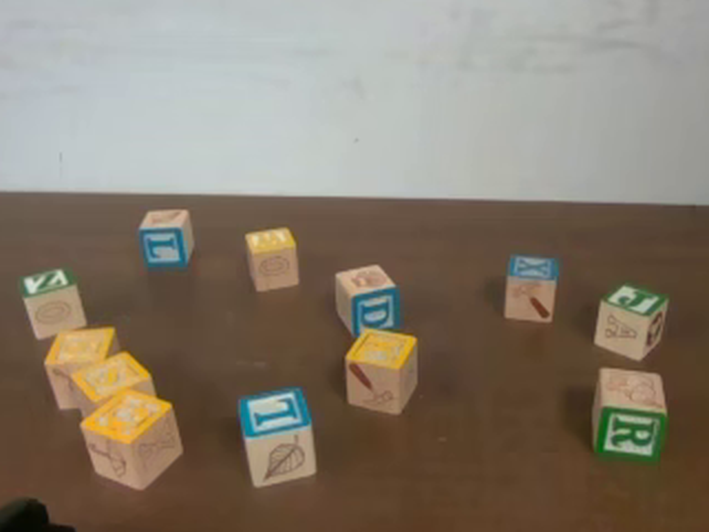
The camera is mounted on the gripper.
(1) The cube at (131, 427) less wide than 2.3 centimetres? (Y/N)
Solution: N
